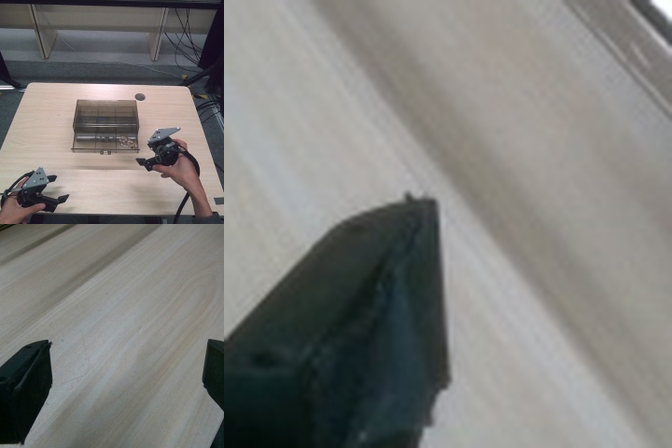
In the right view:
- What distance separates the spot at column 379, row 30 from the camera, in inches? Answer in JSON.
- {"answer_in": 9.7}
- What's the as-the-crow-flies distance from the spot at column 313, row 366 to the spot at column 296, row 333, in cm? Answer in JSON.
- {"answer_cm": 0.5}
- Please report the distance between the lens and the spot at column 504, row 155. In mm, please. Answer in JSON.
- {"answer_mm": 225}
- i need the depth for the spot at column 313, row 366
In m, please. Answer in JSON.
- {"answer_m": 0.072}
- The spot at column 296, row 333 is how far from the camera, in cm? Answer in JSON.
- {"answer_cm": 7.5}
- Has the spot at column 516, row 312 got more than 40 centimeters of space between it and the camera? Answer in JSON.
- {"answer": false}
